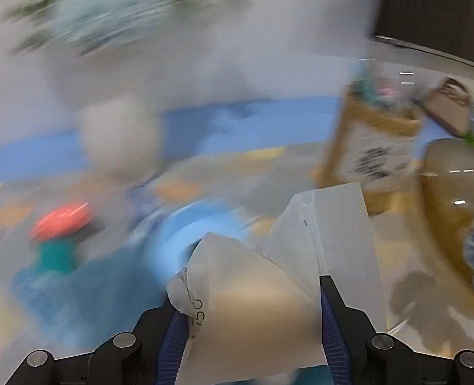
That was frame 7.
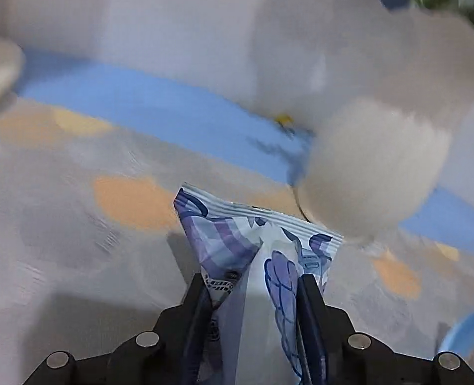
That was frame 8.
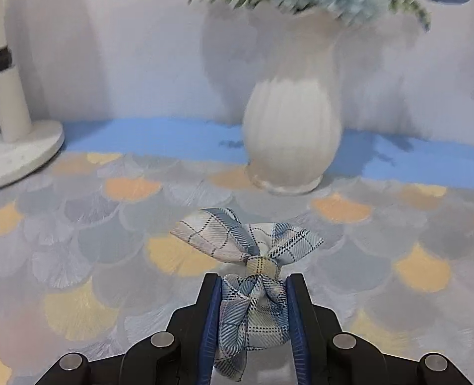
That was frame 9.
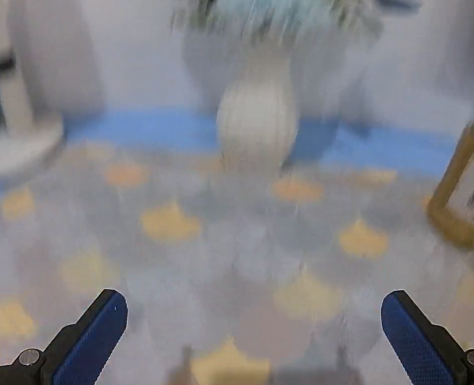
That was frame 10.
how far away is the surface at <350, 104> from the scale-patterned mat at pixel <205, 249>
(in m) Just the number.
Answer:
0.351
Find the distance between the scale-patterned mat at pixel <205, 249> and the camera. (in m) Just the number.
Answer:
0.273
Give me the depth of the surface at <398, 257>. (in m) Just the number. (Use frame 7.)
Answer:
0.288
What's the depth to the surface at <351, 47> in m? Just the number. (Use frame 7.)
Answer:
0.484
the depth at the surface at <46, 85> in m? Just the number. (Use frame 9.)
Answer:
0.378
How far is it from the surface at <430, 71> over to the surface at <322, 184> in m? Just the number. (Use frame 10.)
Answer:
0.305
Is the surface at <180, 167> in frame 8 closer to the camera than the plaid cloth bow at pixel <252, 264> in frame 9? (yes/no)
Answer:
no
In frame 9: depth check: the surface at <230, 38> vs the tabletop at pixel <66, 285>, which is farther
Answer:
surface at <230, 38>
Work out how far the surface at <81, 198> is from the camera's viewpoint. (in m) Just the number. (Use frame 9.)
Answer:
0.264
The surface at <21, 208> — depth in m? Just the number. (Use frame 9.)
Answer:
0.250
